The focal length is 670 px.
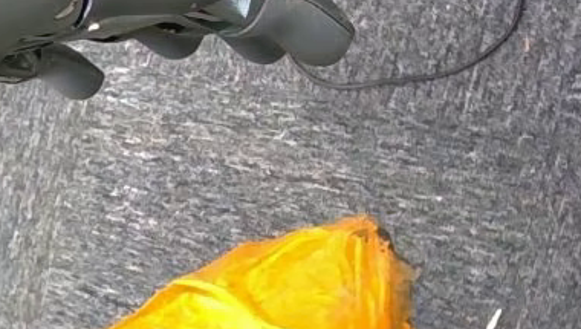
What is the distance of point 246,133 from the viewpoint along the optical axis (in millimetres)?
811

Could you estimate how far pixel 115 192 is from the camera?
2.817ft

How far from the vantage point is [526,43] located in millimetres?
724

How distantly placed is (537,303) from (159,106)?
0.488 meters

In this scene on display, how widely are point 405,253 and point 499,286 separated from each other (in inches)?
3.81

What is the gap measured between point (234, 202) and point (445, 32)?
0.299m

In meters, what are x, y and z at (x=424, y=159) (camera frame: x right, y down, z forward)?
(0.138, -0.003, 0.744)

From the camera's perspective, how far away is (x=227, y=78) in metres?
0.827

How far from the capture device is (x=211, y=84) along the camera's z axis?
0.831 metres

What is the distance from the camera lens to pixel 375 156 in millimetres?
761

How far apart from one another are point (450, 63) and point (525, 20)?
80 millimetres

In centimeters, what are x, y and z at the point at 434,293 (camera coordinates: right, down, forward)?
(14.9, 13.7, 72.6)

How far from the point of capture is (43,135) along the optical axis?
0.903 meters

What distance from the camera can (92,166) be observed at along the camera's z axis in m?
0.873

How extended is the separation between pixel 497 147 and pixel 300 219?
0.722 feet

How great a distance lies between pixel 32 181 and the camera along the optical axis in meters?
0.903

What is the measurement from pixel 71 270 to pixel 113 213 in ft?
0.339

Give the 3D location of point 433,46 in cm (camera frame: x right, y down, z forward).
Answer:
(14.7, -12.4, 75.4)
